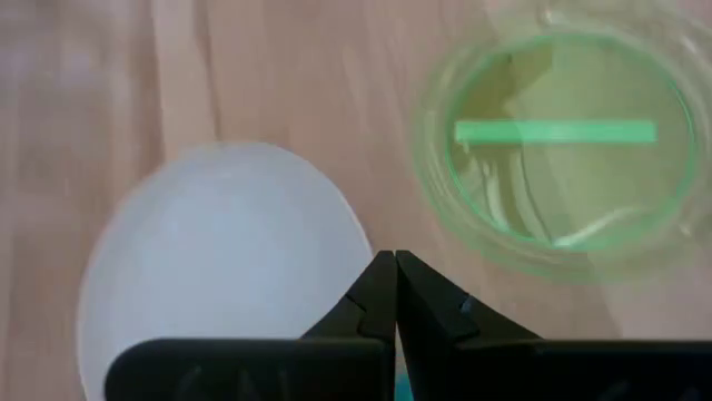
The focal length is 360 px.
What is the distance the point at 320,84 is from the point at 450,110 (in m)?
0.09

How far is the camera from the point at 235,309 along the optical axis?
207 mm

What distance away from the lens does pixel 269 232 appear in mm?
213

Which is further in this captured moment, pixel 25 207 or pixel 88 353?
pixel 25 207

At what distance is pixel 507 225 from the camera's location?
7.33 inches

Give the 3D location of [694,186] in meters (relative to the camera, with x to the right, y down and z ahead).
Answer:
(0.160, -0.008, 0.170)

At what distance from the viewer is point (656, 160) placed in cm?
17.6

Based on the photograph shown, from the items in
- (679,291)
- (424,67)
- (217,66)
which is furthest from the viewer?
(217,66)

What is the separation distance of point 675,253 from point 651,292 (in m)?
0.02

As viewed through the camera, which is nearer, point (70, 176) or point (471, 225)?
point (471, 225)

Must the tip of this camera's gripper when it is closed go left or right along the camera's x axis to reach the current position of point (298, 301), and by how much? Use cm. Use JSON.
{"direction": "left", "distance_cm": 4.3}

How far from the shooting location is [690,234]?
0.544 feet

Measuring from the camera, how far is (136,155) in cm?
25.8

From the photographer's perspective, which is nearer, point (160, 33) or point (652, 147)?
point (652, 147)

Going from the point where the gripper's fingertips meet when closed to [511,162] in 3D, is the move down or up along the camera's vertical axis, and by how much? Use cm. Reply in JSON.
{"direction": "up", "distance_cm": 4.0}

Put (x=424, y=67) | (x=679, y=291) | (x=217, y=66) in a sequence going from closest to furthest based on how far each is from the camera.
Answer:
(x=679, y=291) → (x=424, y=67) → (x=217, y=66)

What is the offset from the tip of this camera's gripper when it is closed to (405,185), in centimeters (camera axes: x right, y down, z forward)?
(1.6, -2.8, 9.5)

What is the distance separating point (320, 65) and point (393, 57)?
48mm

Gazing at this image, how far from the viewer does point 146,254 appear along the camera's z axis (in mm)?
231

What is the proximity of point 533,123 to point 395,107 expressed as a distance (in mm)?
77

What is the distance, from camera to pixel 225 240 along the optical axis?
219mm

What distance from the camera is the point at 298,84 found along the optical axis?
0.24 metres

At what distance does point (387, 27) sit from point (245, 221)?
0.15m

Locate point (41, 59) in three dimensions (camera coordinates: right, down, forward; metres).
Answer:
(-0.274, -0.124, 0.310)

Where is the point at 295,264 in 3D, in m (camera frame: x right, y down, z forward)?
(-0.035, 0.035, 0.204)

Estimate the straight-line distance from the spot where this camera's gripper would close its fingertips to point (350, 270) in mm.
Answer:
89

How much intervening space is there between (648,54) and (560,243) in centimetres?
11.2
